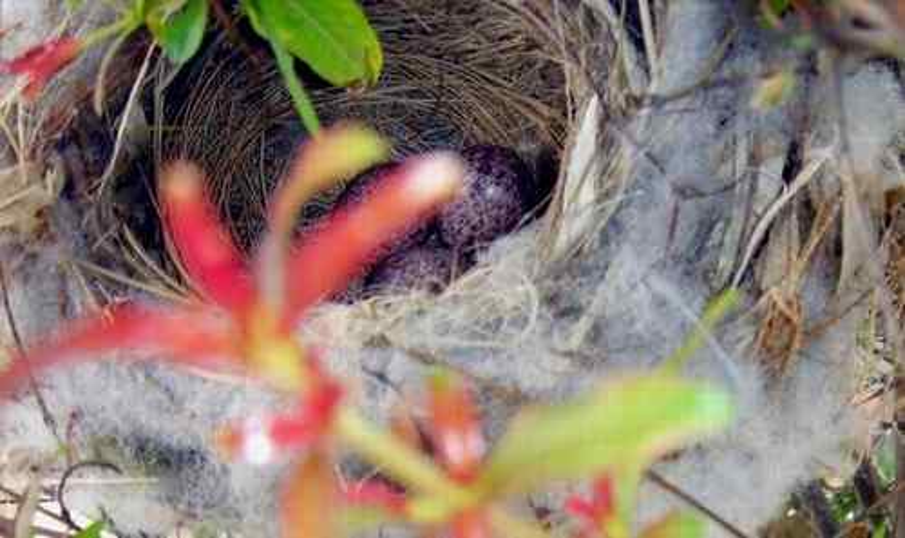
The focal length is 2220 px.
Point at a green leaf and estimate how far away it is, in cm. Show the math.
Pixel: (603, 432)
Opposite edges: (478, 479), (726, 393)
Span in the image = √((726 − 478)² + (479 − 393)²) = 262 px
Actual span ≈ 3.5 cm
Depth = focal length × actual span / span in the image = 2220 × 3.5 / 262 = 29.7 cm
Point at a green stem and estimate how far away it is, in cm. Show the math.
Pixel: (397, 459)
Opposite edges: (337, 419), (467, 504)
Span in the image = √((467 − 337)² + (504 − 419)²) = 155 px
Actual span ≈ 2.2 cm
Depth = focal length × actual span / span in the image = 2220 × 2.2 / 155 = 31.5 cm
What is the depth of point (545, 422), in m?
0.30
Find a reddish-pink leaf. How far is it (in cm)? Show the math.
Pixel: (366, 230)
Opposite edges: (285, 310), (455, 158)
Span in the image = √((455 − 285)² + (310 − 158)²) = 228 px
Actual span ≈ 3.1 cm
Depth = focal length × actual span / span in the image = 2220 × 3.1 / 228 = 30.2 cm
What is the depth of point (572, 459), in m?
0.29
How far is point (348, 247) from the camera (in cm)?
29.7
